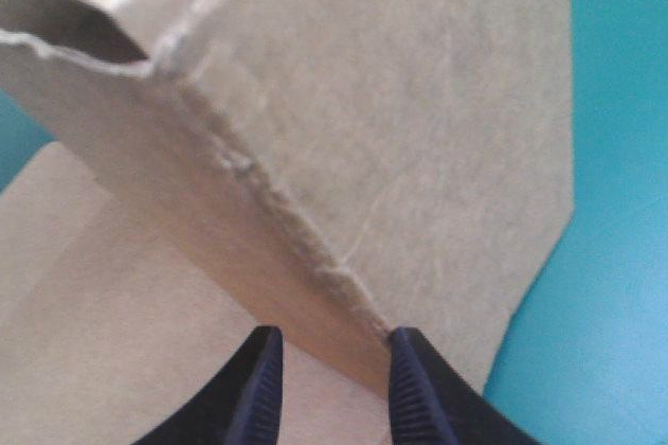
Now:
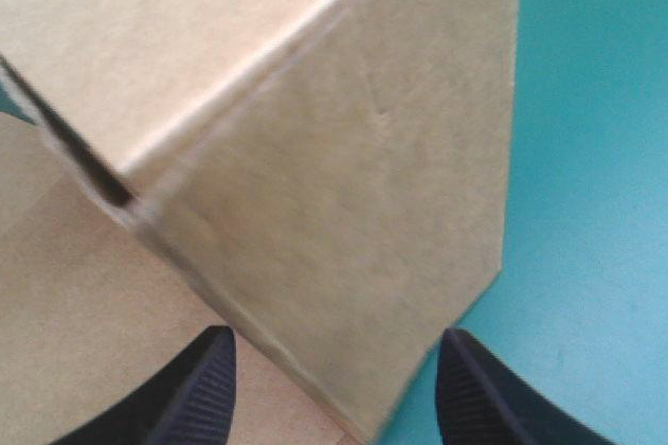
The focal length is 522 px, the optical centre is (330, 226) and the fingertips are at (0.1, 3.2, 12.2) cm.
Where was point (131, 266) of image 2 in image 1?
[180, 265]
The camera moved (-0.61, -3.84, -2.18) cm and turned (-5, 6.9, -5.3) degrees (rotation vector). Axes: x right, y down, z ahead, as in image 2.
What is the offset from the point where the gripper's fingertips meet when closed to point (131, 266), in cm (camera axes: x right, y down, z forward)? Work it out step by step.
Same point in image 1: (180, 265)
Lens distortion: small
Without the rotation = (180, 265) rotated by (5, -6.9, 5.3) degrees = (109, 202)
Parallax in y = 202 - 266 = -64 px
Pixels from centre = 202 - 226 = -24 px
Depth = (focal length * move down - pixels from centre * move ahead) / parallax = (522 * (-3.84) - (-24) * (-2.18)) / (-64) = (-2004.48 - 52.32) / (-64) = -2056.8 / (-64) = 32.1 cm
Right of the camera = (x - centre x) * depth / focal length = (131 - 330) * 32.1 / 522 = -12.2 cm
Down from the camera = (y - centre y) * depth / focal length = (266 - 226) * 32.1 / 522 = 2.5 cm
From the fingertips = (right, down, depth) - fingertips = (-12.2, 2.5, 32.1) - (0.1, 3.2, 12.2) = (-12.3, -0.7, 19.9) cm
Between the fingers? no
